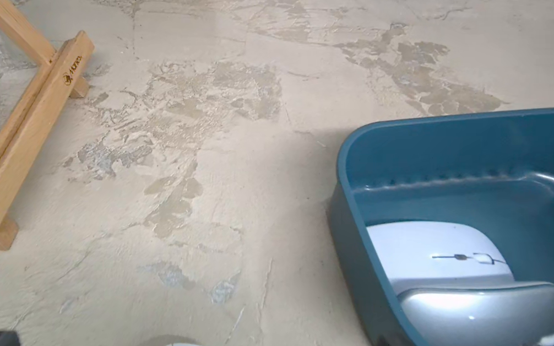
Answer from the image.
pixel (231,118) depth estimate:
351 millimeters.
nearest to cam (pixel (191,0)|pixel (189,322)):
Pixel (189,322).
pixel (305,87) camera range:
393 millimeters.
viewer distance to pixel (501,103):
416 millimeters.
